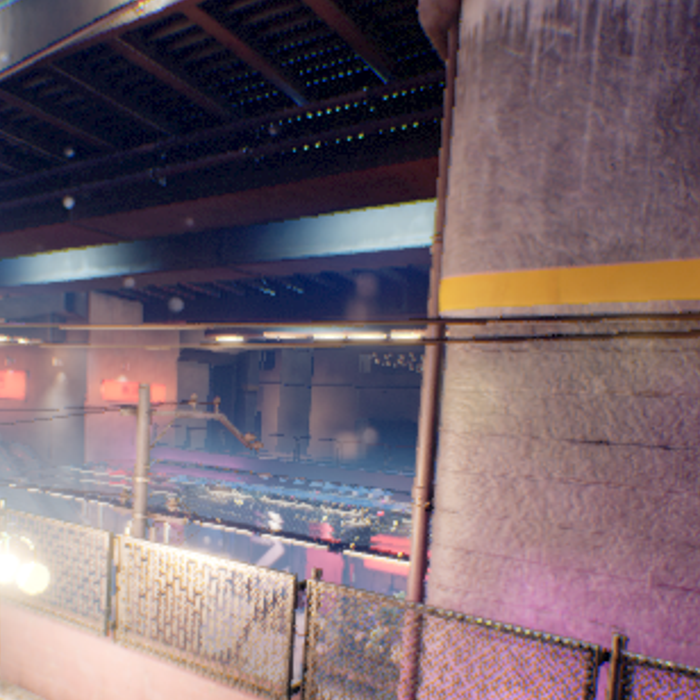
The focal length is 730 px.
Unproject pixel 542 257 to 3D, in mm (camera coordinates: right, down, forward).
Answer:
(1692, -752, 7032)

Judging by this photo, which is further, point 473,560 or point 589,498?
point 473,560

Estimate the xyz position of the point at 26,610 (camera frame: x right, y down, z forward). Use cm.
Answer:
(-404, 324, 828)

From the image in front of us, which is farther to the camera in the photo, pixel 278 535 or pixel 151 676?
pixel 278 535

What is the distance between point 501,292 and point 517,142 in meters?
1.35

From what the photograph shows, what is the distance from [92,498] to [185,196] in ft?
36.0

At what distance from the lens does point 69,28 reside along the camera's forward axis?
12449mm

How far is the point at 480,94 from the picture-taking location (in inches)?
298

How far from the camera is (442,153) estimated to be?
8.22m

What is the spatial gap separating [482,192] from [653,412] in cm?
259

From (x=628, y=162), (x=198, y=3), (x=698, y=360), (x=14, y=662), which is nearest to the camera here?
(x=698, y=360)

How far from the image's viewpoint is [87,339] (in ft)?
122

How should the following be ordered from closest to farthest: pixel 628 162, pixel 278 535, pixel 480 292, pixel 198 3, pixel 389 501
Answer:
pixel 628 162 → pixel 480 292 → pixel 198 3 → pixel 278 535 → pixel 389 501

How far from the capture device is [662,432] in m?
6.35

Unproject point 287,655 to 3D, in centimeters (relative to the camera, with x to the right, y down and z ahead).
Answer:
(-56, 273, 608)

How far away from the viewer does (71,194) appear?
17099mm

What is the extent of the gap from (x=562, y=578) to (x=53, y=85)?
13.2 meters

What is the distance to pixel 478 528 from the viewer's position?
706cm

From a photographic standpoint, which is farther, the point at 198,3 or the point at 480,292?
the point at 198,3

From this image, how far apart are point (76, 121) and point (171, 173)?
2.40 m

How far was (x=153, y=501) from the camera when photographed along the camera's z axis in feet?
70.0

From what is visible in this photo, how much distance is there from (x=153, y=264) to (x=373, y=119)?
12580 millimetres

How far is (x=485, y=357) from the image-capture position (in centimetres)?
725
